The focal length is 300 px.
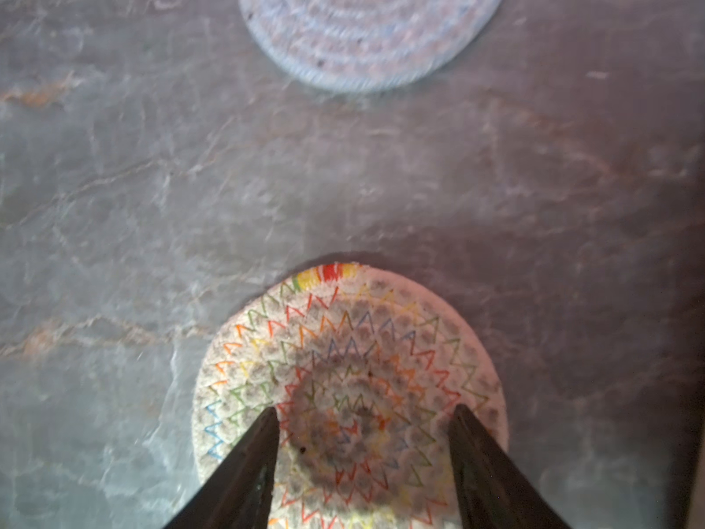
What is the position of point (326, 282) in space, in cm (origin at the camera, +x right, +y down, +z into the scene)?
(-0.9, 0.5, 10.2)

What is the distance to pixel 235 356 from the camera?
107 mm

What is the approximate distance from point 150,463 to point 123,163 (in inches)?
4.43

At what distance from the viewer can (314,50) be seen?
10.7cm

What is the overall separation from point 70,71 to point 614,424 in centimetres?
24.5

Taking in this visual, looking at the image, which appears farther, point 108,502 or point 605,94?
point 108,502

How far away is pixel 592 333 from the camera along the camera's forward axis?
9.6 centimetres

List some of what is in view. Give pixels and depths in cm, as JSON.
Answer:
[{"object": "beige woven coaster", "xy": [350, 348], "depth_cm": 10.0}]

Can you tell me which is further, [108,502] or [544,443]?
[108,502]

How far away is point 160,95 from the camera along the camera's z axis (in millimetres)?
123

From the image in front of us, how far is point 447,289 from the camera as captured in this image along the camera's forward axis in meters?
0.103

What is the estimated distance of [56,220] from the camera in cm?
12.8

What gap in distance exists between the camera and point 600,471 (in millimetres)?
95

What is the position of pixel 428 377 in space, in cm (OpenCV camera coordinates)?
(2.5, 3.4, 9.6)

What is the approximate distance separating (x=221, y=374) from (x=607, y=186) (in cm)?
14.6

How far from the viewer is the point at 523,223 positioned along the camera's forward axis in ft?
0.330

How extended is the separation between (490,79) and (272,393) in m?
0.129
